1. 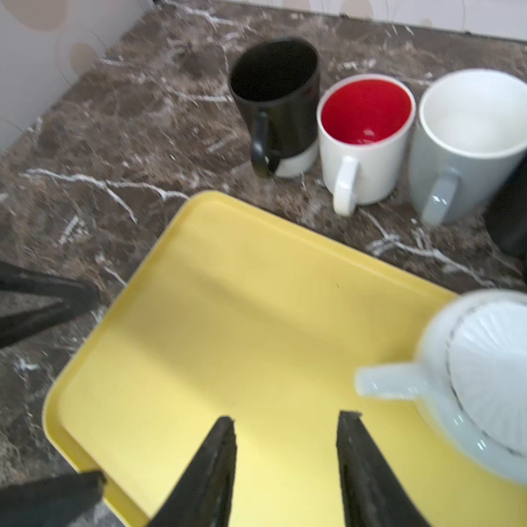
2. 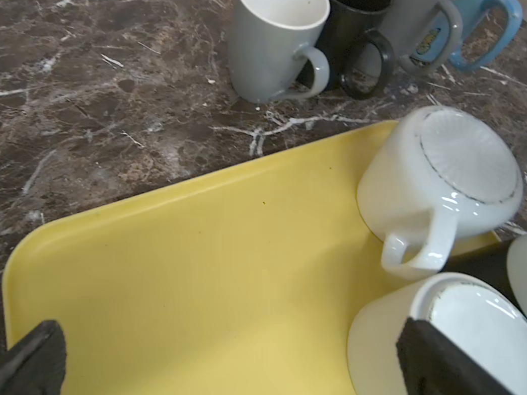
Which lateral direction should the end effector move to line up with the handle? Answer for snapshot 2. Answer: right
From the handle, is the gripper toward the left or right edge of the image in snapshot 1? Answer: left
